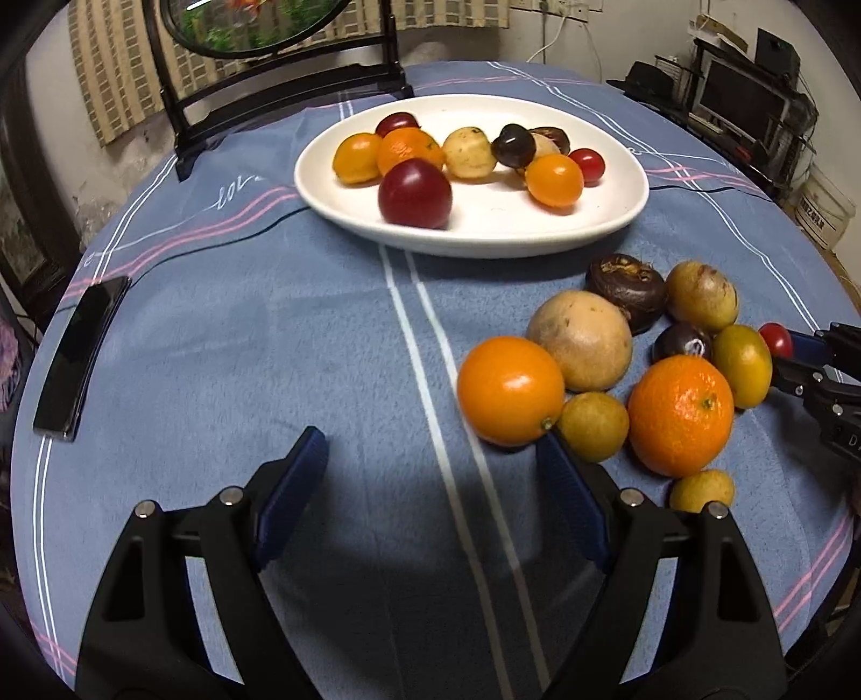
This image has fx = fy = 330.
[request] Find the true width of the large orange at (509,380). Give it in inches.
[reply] 1.4in
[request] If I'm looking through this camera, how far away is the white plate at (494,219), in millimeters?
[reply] 188mm
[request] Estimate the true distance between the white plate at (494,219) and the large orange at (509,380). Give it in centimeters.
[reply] 12.5cm
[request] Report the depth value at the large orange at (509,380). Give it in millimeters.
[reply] 99mm
